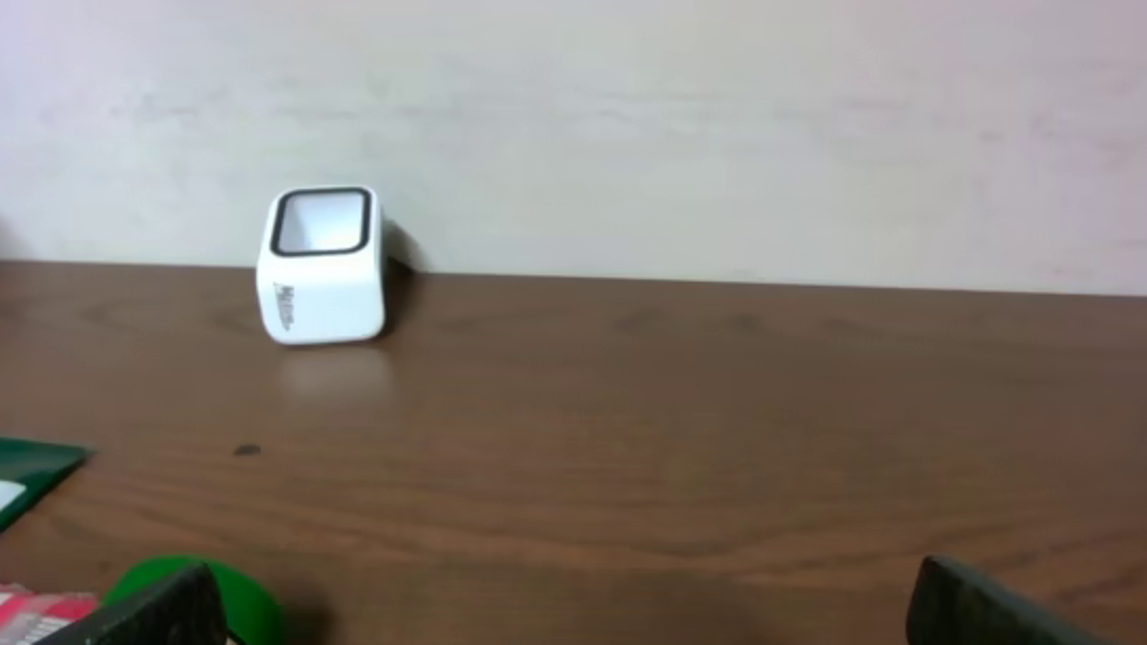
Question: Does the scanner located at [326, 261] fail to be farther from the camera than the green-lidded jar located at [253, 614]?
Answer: no

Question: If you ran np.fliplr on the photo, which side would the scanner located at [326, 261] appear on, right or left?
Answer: right

